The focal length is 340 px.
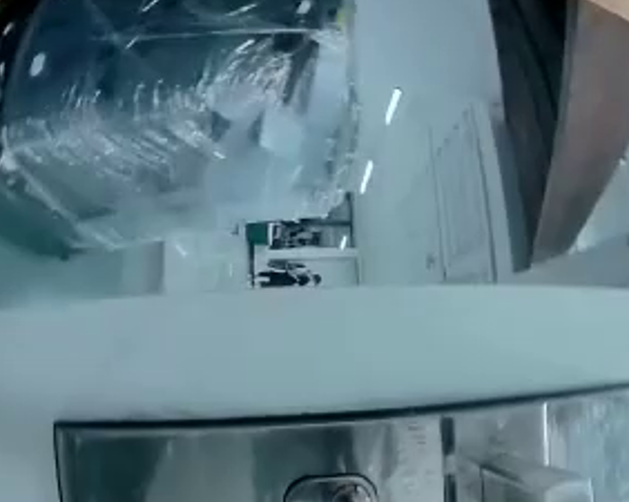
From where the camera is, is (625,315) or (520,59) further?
(520,59)

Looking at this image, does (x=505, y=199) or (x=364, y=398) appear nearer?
(x=364, y=398)

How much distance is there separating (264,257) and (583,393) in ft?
15.003

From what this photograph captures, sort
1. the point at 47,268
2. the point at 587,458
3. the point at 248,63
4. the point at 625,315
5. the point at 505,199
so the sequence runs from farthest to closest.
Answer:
the point at 505,199
the point at 47,268
the point at 248,63
the point at 625,315
the point at 587,458

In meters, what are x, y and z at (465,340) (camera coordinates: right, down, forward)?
(0.072, 0.040, 0.146)

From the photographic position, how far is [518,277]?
73.11 inches

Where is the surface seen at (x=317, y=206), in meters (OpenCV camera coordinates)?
(0.009, -0.126, 0.974)

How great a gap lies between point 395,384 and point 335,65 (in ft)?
2.086

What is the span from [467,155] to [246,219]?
2.139 meters

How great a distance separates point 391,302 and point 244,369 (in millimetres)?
73

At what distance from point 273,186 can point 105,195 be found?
17.37 inches

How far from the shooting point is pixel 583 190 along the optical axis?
2.949 feet

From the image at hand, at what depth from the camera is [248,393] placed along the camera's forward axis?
13.4 centimetres

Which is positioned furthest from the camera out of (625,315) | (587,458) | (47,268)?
(47,268)

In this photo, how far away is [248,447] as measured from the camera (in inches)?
4.71

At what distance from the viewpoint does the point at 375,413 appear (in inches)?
5.08

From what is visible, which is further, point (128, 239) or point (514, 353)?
point (128, 239)

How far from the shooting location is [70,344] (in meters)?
0.142

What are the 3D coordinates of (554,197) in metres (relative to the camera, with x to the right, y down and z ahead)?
(0.766, -0.217, 0.975)

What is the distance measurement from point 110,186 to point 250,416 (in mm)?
880

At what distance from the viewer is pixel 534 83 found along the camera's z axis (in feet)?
3.015

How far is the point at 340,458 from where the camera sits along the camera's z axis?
118 mm

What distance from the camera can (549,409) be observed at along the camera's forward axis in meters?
0.127
